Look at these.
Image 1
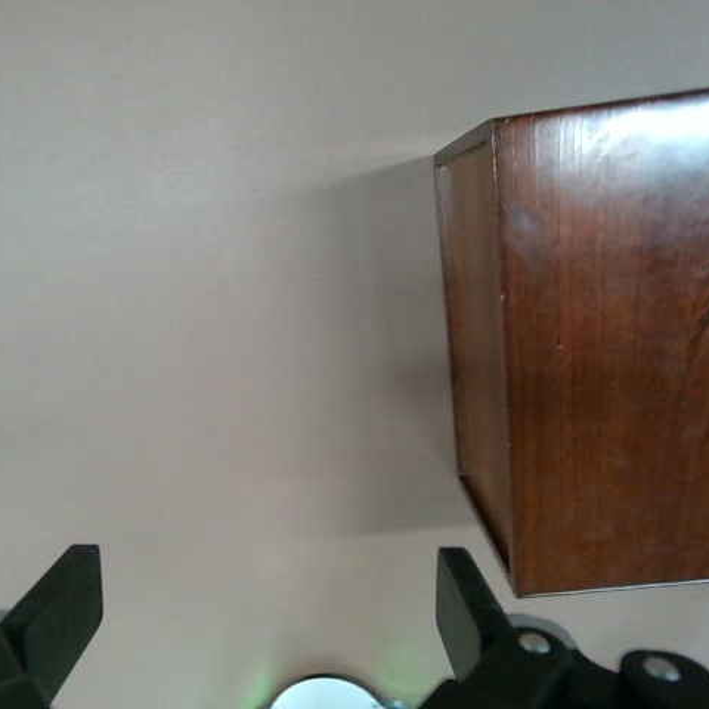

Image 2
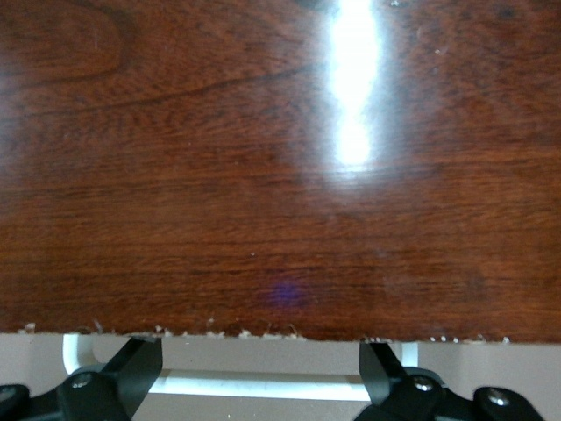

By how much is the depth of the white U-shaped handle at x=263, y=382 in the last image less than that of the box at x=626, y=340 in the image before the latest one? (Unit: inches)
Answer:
7.6 inches
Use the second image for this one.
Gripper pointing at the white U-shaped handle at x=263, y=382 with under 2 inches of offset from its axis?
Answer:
Yes
